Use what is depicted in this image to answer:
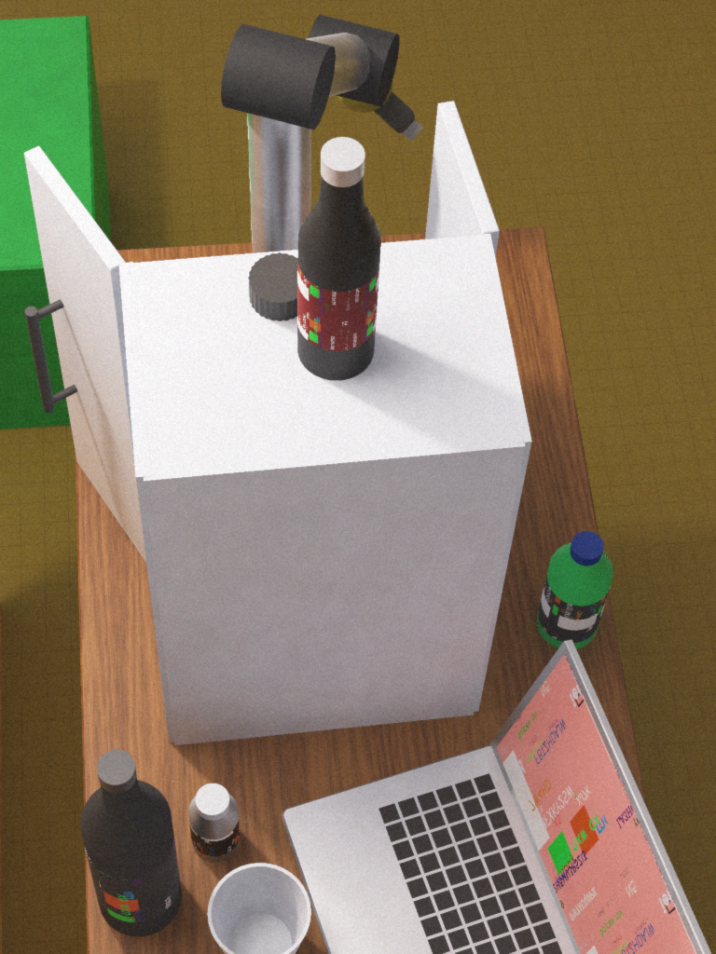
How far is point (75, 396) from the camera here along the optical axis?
6.282ft

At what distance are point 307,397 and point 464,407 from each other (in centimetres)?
12.1

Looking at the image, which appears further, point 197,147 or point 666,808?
point 197,147

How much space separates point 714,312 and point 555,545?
1311 mm

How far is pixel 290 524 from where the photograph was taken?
1567mm

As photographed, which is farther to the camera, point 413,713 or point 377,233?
point 413,713

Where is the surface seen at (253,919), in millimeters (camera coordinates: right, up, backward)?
(-95, -402, -1812)

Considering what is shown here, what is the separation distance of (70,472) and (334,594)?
4.701ft

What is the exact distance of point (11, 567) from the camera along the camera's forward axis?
2.956 metres

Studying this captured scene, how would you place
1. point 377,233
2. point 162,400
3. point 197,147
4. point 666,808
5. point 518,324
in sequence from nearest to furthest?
point 377,233 < point 162,400 < point 518,324 < point 666,808 < point 197,147

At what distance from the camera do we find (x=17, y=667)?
287.2 cm

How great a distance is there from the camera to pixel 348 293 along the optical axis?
1440mm

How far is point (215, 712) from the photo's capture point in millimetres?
1849

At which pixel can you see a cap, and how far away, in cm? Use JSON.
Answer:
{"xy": [274, 287], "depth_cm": 154.8}

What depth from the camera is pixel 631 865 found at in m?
1.691

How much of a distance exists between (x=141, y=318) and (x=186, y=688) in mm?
395

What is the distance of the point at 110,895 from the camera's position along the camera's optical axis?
1723mm

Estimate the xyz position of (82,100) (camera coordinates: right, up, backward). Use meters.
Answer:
(-0.400, 0.548, -2.896)
